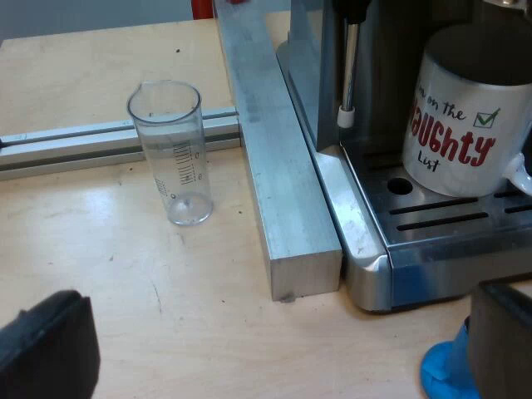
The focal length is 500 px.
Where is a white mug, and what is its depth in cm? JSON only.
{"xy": [465, 108], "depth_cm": 31.0}
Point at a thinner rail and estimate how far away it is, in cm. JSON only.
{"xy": [84, 141], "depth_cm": 45.9}
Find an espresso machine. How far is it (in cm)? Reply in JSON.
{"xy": [366, 248], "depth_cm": 34.0}
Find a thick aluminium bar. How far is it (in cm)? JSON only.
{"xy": [274, 167], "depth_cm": 40.2}
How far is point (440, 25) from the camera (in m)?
0.34
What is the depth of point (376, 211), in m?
0.36
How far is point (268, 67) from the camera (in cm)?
50.0
